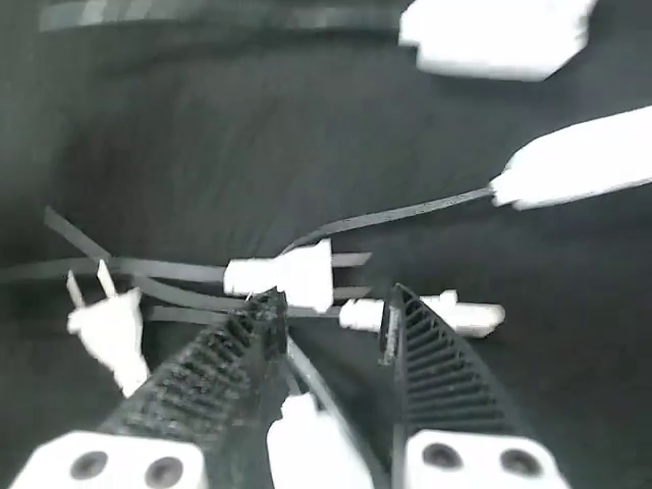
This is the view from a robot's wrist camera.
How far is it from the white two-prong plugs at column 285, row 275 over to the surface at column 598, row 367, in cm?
approximately 11.8 cm
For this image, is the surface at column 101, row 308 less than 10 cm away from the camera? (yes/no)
no
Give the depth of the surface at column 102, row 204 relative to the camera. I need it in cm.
approximately 18.6 cm
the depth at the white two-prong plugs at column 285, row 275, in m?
approximately 0.173 m
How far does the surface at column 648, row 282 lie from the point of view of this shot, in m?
approximately 0.167 m
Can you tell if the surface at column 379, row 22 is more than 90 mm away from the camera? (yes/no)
yes
